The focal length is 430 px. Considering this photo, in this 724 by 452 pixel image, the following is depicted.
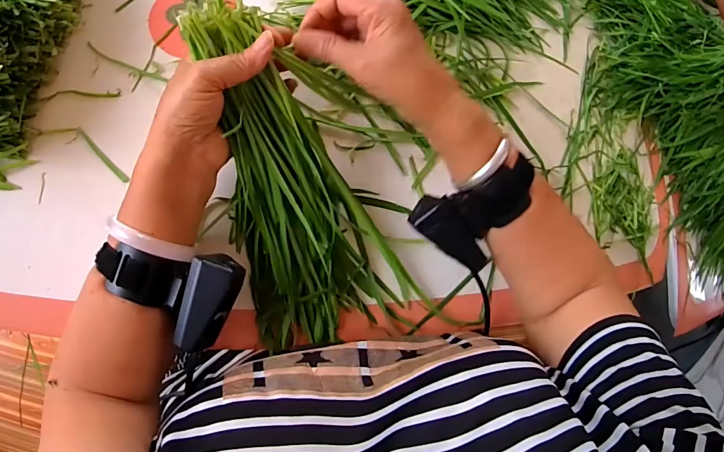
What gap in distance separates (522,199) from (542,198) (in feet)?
0.063

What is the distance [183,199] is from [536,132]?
1.239ft

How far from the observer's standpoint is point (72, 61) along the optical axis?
0.317 meters

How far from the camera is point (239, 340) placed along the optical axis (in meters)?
0.329

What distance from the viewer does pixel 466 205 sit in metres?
0.325

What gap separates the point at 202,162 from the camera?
0.284 metres

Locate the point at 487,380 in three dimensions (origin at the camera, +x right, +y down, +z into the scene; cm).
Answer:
(8.5, 10.0, 25.9)

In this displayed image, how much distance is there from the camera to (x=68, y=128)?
307 mm

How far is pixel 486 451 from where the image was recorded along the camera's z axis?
20.9 cm

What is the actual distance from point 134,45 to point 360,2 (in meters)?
0.223

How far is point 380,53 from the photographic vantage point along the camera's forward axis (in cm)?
27.4

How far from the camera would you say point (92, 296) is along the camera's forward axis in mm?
251

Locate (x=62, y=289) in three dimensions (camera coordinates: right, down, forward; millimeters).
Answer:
(-239, 62, 290)

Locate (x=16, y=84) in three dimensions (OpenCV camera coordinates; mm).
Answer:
(-303, -120, 276)

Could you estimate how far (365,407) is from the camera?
0.836ft

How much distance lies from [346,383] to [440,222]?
135mm

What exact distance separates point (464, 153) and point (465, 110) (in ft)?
0.105

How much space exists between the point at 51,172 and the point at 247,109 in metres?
0.189
